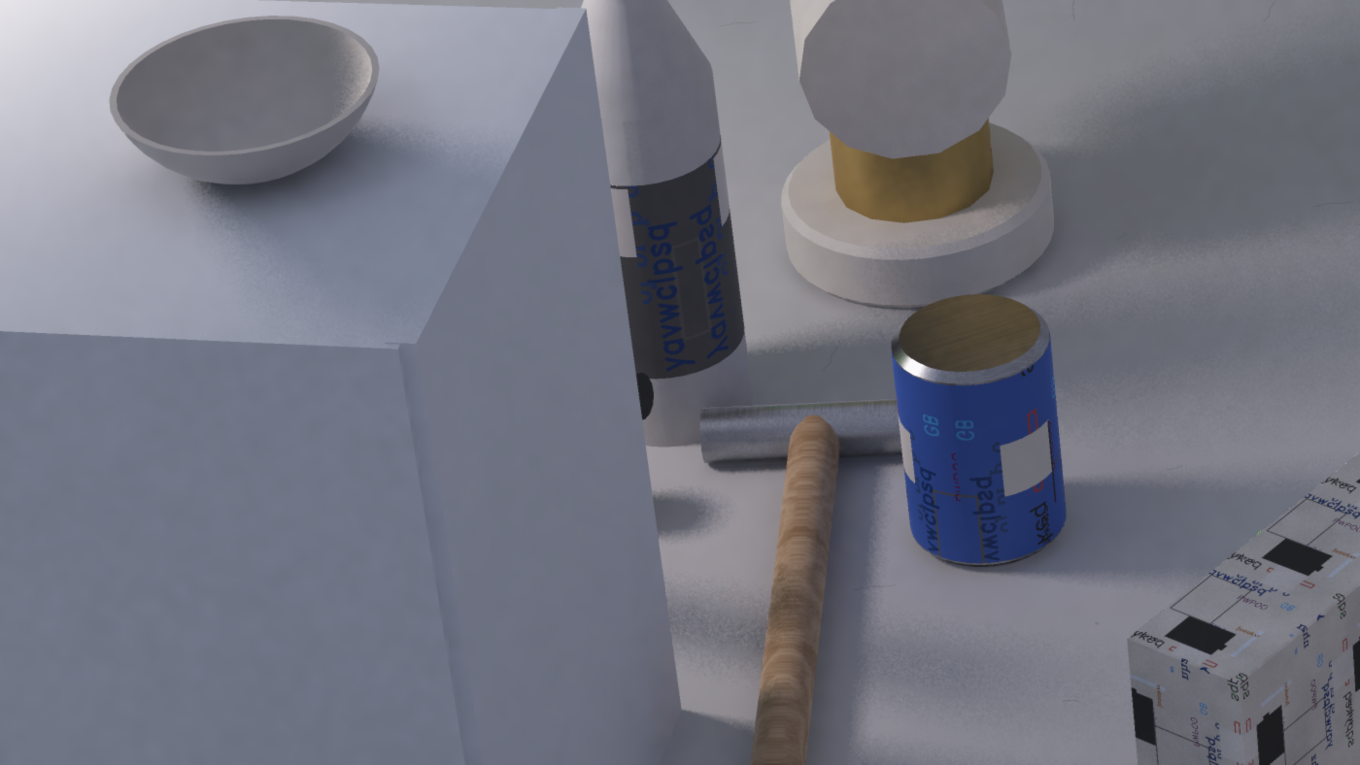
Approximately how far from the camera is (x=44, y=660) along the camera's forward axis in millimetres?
2494

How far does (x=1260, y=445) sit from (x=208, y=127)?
62.6cm

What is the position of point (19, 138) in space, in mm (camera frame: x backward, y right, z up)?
(-2530, -276, 102)

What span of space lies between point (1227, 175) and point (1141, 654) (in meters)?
0.84

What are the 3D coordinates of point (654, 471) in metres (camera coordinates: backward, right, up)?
(-2.936, -0.013, -0.043)

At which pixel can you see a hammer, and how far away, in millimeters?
(798, 541), 2828 millimeters

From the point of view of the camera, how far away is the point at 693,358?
2928 millimetres

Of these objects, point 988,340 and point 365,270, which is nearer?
point 365,270

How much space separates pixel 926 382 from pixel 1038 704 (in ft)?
0.52

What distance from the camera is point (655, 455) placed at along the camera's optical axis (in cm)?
294.8

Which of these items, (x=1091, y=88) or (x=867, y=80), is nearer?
(x=867, y=80)

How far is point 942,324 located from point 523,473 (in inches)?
14.32

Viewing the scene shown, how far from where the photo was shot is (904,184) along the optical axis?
302.4 centimetres

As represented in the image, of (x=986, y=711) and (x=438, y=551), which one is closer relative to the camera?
(x=438, y=551)

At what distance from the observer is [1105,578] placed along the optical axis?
2.82m

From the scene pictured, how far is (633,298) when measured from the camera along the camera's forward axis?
114.47 inches

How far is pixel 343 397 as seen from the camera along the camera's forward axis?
7.807 feet

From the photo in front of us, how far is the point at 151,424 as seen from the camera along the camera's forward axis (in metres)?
2.41

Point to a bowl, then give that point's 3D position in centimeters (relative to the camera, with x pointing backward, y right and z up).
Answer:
(246, 97), at (-252.4, -18.1, 11.9)
